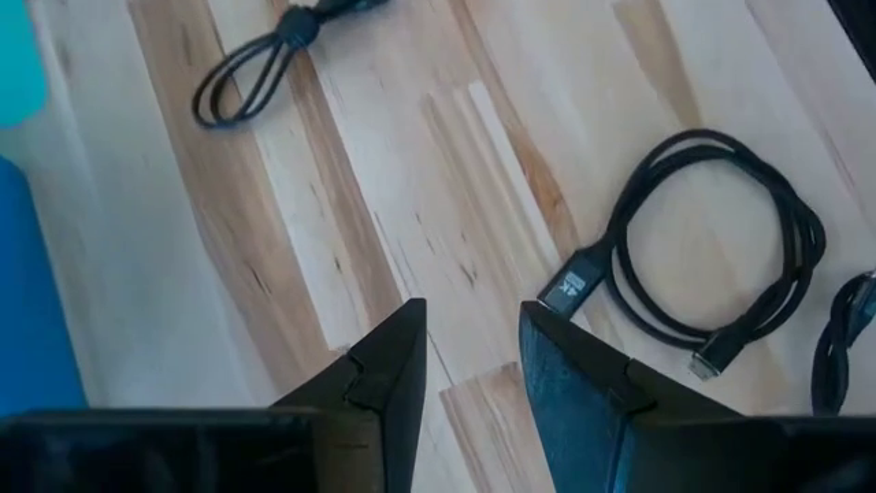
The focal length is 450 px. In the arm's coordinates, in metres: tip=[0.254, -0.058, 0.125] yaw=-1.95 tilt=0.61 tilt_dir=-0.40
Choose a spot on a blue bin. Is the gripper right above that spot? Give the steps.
Blue bin: pixel (41, 384)
Going straight down, the gripper lands at: (458, 349)
Error right in the image ≈ -0.188 m
Error up in the image ≈ -0.017 m
Image right, in the arm's axes = (cos(yaw), sin(yaw)) = (cos(-1.95), sin(-1.95)) = (-0.370, -0.929)
Image up, in the arm's axes = (-sin(yaw), cos(yaw)) = (0.929, -0.370)
Move = error right × image right + error up × image up = -0.188 × (-0.370, -0.929) + (-0.017) × (0.929, -0.370) = (0.054, 0.181) m
New position = tip + move = (0.254, -0.058) + (0.054, 0.181) = (0.308, 0.123) m
Distance to move = √(0.054² + 0.181²) = 0.189 m
Lined up (within 0.02 m)? 0.189 ≥ 0.02, so no
